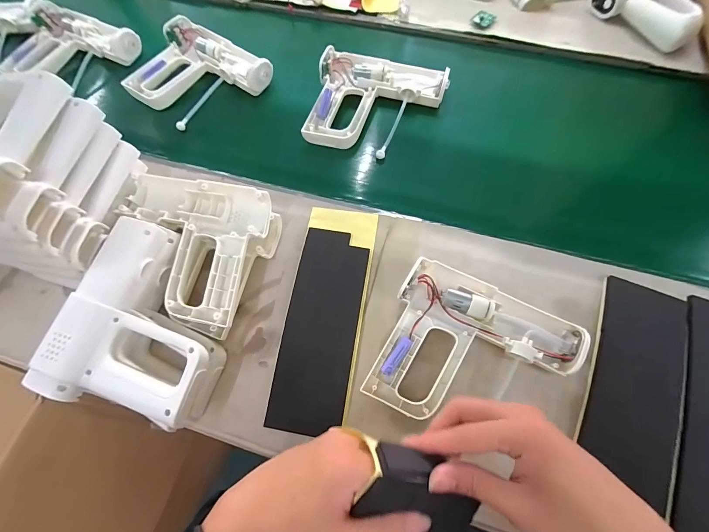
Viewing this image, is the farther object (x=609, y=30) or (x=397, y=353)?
(x=609, y=30)

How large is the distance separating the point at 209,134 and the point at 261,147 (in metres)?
0.101

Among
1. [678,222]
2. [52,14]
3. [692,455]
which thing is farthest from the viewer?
[678,222]

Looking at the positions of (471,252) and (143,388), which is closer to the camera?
(143,388)

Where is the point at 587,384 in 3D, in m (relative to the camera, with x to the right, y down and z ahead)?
(0.268, 0.137, 0.390)

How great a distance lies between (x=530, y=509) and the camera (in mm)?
208

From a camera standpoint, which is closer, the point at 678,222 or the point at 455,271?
the point at 455,271

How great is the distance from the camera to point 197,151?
0.633 meters

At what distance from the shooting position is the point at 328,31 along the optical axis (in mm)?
684

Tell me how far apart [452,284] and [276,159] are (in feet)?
1.567

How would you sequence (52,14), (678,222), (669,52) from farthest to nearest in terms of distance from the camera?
(678,222) > (52,14) > (669,52)

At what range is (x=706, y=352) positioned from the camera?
1.270ft

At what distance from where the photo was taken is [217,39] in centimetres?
62.7

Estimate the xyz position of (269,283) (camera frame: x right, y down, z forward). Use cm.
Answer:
(-11.7, 2.4, 46.8)

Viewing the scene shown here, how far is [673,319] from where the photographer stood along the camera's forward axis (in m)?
0.421

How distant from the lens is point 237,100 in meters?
0.624

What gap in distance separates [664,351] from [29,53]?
1.145 metres

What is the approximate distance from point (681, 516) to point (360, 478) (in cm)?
37.4

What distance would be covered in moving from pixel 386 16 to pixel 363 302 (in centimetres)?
57.7

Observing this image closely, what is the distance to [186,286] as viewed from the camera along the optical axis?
439 millimetres

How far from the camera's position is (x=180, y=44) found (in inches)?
25.08

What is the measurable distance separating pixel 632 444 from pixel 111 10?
4.300ft

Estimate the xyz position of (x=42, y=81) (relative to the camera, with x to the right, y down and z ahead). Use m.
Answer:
(-0.349, -0.206, 0.378)
